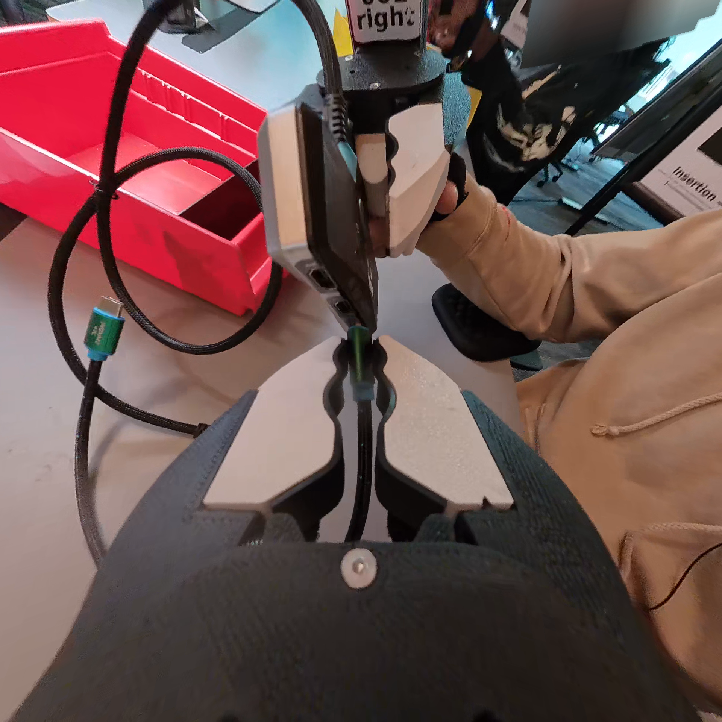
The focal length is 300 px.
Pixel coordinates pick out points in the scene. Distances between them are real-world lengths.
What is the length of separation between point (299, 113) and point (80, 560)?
0.275 meters

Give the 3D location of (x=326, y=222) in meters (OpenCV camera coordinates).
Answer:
(-0.009, -0.036, 0.078)

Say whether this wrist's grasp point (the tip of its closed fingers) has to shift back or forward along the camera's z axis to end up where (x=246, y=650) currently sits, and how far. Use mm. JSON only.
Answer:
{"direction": "back", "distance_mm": 103}

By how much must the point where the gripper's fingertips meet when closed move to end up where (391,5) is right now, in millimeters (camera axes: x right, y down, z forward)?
(17, -181, 18)

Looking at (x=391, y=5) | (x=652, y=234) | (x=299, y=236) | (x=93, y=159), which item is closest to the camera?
(x=299, y=236)

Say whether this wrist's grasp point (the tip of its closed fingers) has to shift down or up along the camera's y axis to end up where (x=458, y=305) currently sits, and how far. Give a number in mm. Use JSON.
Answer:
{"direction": "up", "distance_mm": 67}

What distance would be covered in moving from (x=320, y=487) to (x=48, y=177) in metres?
0.329

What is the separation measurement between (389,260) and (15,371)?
0.404 meters

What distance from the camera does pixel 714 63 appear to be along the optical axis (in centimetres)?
52.3

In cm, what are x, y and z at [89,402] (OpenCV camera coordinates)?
(-19.6, 3.0, 21.8)

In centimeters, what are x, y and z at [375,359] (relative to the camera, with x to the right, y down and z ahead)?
(0.6, -0.1, 11.7)

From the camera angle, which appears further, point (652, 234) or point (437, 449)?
point (652, 234)

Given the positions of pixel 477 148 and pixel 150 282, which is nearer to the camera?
pixel 150 282

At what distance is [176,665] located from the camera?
40 millimetres

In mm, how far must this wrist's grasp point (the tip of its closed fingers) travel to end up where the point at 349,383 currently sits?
177

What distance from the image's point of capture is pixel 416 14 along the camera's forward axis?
0.540 feet

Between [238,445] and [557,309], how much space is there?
1.368ft

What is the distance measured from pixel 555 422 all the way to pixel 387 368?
322mm

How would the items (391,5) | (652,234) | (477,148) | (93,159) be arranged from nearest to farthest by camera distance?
1. (391,5)
2. (652,234)
3. (93,159)
4. (477,148)

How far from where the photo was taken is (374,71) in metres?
0.167

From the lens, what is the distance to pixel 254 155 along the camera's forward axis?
369 mm

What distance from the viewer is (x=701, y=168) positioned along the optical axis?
18.65 inches

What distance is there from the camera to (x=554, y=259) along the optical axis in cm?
35.4

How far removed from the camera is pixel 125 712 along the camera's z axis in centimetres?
3.7

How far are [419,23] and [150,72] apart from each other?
13.90 inches

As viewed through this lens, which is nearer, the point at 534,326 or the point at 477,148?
the point at 534,326

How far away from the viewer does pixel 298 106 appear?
2.85 inches
